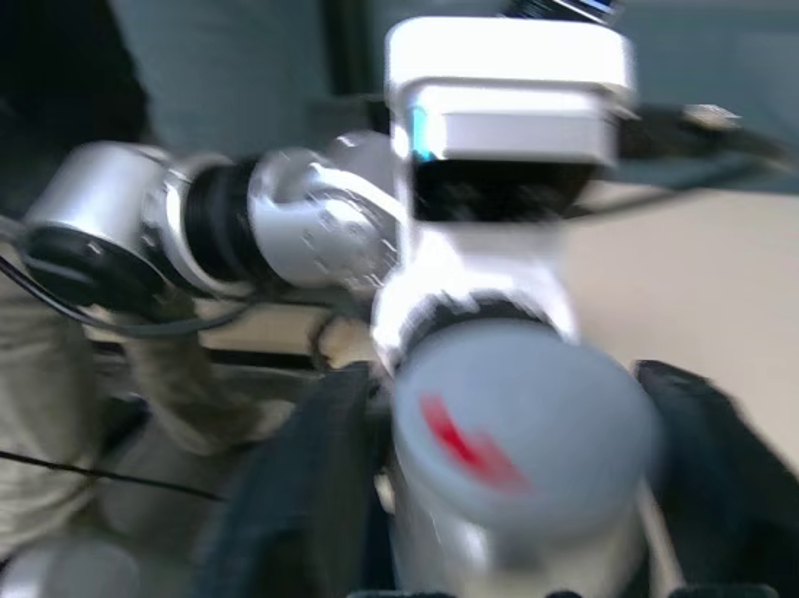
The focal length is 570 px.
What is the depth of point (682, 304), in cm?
46.1
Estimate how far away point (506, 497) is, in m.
0.098
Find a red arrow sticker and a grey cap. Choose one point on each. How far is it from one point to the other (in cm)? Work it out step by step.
Red arrow sticker: pixel (475, 453), depth: about 10.2 cm
Grey cap: pixel (525, 431), depth: about 10.4 cm
Difference across the image: about 1.0 cm
Depth difference = 10.4 - 10.2 = 0.2 cm
Total distance = sqrt(difference across the image^2 + depth difference^2) = sqrt(1.0^2 + 0.2^2) = 1.0 cm
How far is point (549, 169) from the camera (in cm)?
14.8
